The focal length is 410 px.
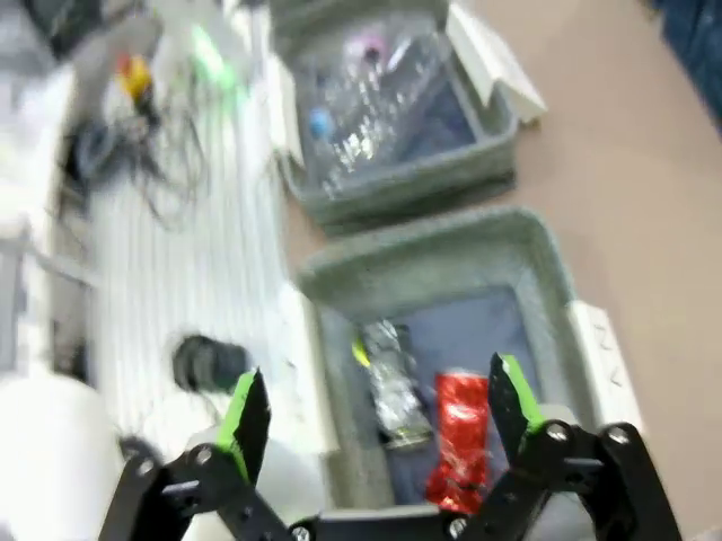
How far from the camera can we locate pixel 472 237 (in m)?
0.351

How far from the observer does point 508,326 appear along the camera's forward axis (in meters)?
0.380

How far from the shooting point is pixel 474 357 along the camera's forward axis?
38.1 centimetres

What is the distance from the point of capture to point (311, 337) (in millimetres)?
341

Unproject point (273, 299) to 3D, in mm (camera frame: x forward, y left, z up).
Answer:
(600, 130, -31)

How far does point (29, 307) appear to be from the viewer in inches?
23.78

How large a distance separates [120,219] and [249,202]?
317 mm

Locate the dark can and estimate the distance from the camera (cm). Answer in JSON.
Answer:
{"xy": [392, 383], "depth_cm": 37.2}

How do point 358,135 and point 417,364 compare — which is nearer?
point 417,364

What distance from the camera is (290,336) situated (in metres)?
0.330

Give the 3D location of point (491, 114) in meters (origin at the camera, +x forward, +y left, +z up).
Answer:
(0.388, -0.134, 0.169)

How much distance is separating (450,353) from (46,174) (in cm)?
86.4

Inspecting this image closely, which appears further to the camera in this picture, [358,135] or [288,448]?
[288,448]

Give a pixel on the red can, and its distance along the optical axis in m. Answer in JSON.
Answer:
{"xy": [460, 434], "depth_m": 0.325}

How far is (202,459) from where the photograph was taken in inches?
3.59

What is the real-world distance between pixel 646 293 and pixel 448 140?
277mm

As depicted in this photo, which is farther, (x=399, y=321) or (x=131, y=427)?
(x=131, y=427)

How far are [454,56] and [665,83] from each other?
1.000ft

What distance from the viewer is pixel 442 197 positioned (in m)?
0.397
